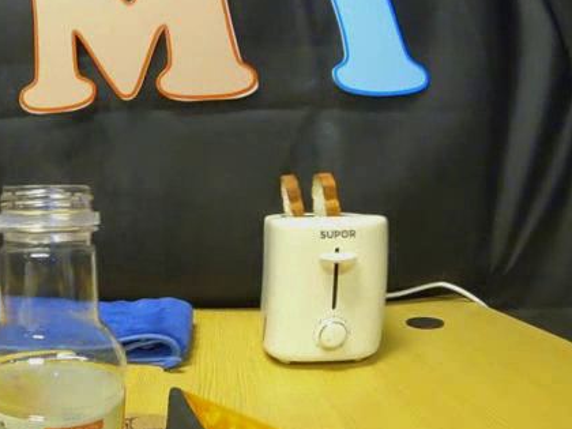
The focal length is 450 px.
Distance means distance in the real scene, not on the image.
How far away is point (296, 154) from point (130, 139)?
250 mm

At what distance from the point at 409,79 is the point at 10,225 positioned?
25.99 inches

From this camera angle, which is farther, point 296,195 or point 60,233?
point 296,195

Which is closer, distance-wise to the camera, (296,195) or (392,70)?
(296,195)

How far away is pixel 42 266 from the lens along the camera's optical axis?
0.124m

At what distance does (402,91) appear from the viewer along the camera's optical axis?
657mm

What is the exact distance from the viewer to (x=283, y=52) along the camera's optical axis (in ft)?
2.075

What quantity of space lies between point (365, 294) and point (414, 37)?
486 millimetres

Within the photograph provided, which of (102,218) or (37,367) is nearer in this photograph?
(37,367)

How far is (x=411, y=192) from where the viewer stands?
671 millimetres

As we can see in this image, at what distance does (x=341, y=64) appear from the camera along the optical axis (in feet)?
2.112

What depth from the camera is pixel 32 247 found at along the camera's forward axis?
0.124m

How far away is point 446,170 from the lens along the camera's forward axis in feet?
2.213

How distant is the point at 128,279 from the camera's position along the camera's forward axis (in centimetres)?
62.2

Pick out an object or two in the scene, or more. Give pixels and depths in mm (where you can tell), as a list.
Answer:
- wooden table (495, 417)
- white toaster (324, 288): 419 mm
- clear water bottle (52, 390)

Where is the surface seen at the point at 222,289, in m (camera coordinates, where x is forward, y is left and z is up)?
(0.648, 0.092, -0.127)

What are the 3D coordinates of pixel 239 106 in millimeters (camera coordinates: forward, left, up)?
(628, 62, 177)

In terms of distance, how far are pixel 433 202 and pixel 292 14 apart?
15.21 inches
